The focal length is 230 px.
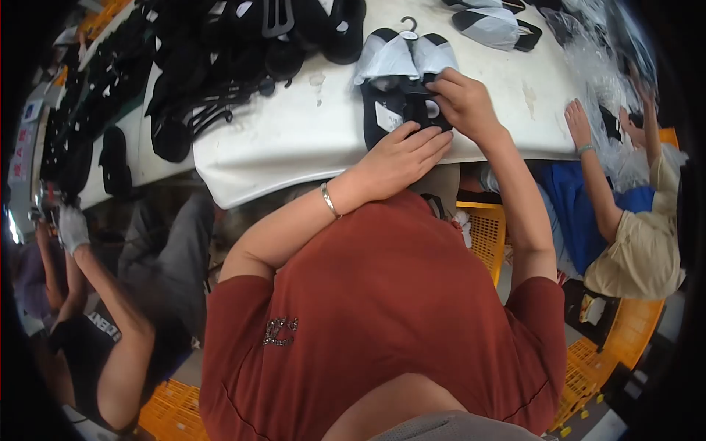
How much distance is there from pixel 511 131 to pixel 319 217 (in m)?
0.454

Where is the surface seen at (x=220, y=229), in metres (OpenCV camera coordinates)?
(-0.830, 0.077, 1.274)

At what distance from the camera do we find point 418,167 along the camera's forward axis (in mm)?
306

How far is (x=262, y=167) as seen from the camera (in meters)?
0.417

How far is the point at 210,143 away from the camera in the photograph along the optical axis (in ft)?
1.271

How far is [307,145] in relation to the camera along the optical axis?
0.405m

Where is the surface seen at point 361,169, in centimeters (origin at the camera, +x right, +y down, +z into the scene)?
(1.6, -6.8, 32.5)

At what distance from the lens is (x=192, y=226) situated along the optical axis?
1.777ft

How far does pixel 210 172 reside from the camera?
40.6 cm

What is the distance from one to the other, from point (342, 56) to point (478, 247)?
1.096m

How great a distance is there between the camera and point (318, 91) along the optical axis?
1.263ft

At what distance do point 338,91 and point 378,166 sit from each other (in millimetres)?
190

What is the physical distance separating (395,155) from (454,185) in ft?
1.084

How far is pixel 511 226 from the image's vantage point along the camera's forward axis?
0.303 meters

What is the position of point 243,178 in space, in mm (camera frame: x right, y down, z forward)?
(-220, -80, 423)

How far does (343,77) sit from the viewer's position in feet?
1.248

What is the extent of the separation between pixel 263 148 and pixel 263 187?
84 millimetres

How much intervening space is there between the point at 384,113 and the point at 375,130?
64 millimetres
